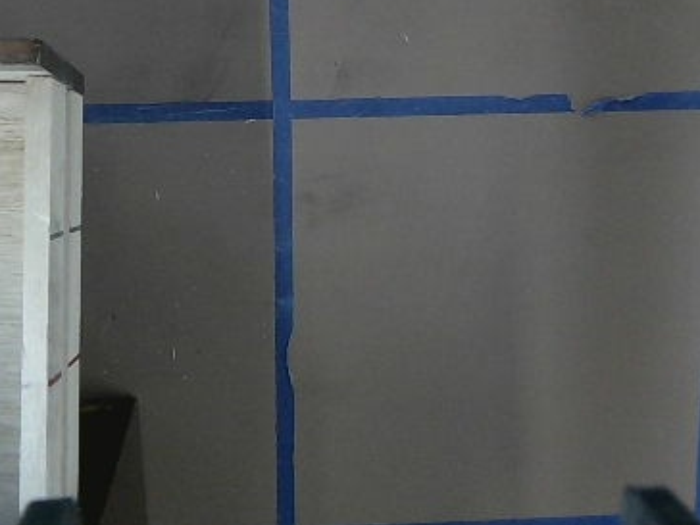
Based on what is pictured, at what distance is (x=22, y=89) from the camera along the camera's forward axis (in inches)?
12.21

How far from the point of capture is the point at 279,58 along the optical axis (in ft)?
1.50

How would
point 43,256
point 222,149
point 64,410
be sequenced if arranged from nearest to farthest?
1. point 43,256
2. point 64,410
3. point 222,149

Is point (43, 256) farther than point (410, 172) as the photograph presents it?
No

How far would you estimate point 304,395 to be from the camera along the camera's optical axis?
0.50 metres

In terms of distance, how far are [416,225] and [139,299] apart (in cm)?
15.4

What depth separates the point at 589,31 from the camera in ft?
1.55

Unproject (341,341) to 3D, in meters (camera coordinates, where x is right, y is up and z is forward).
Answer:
(-0.005, -0.043, 0.494)

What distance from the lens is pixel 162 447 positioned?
0.49 m

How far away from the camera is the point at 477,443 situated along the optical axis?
1.697 ft

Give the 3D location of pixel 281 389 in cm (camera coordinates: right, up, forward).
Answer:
(-3.8, -6.9, 49.6)

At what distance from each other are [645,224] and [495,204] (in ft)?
0.28

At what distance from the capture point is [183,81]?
45.3 centimetres

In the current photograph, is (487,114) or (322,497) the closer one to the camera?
(487,114)

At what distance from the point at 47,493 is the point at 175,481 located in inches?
7.44

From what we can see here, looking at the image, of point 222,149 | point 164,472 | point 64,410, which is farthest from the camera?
point 164,472

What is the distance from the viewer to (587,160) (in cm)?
48.9

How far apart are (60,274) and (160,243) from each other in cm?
14.7

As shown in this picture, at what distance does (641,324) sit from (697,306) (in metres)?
0.03

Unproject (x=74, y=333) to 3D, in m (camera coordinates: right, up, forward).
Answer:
(-0.110, -0.029, 0.352)

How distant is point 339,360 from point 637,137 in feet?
0.66

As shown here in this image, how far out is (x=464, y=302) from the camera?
0.50 meters

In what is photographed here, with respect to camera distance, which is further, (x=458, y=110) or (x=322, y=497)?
(x=322, y=497)
